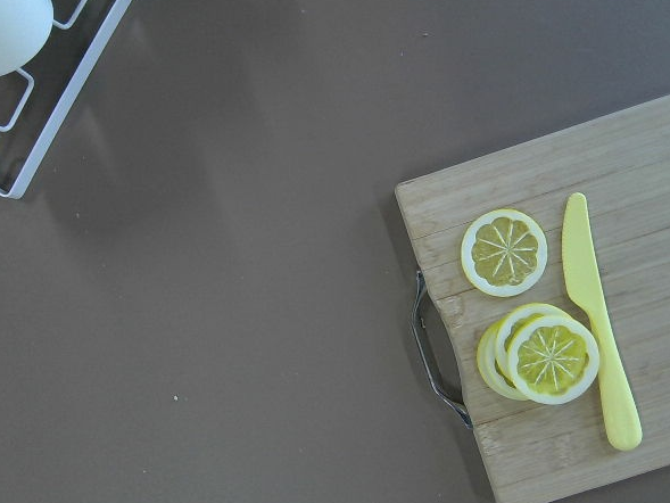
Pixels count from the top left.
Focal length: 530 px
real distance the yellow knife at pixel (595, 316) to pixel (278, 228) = 22.4 cm
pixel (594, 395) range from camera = 35.3 cm
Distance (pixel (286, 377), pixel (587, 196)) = 24.3 cm
